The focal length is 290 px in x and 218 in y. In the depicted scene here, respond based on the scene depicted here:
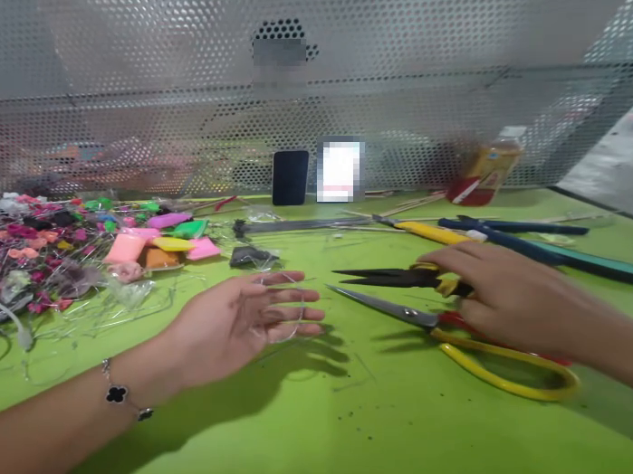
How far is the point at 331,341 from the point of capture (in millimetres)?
324

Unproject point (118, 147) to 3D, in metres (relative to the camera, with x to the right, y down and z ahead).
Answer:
(-0.604, -0.380, 0.766)

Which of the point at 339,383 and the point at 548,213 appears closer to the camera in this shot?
the point at 339,383

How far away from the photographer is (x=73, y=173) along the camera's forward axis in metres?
0.60

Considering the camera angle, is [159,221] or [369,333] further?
[159,221]

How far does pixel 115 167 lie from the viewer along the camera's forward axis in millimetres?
737

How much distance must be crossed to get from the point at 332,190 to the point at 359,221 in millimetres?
119

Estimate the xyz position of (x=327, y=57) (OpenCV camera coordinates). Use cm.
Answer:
(2.1, -75.8, 98.7)

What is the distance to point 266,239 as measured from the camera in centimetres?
50.5

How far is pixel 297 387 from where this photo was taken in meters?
0.27

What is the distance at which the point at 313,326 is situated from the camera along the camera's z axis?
256 millimetres

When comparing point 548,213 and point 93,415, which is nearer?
point 93,415

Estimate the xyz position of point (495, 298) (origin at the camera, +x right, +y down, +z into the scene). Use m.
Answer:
(0.134, 0.066, 0.282)

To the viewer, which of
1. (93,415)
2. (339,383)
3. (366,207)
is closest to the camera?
(93,415)

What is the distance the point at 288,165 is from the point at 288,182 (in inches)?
1.69

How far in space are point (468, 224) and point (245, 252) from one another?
0.40 metres

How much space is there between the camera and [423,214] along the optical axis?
0.64 metres

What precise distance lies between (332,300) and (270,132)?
0.79 meters

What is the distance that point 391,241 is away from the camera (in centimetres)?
54.2

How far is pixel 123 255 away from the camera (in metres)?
0.37

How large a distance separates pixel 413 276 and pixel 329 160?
17.01 inches

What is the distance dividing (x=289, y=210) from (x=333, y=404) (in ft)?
1.47

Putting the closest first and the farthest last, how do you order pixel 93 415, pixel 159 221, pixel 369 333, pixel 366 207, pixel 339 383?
1. pixel 93 415
2. pixel 339 383
3. pixel 369 333
4. pixel 159 221
5. pixel 366 207
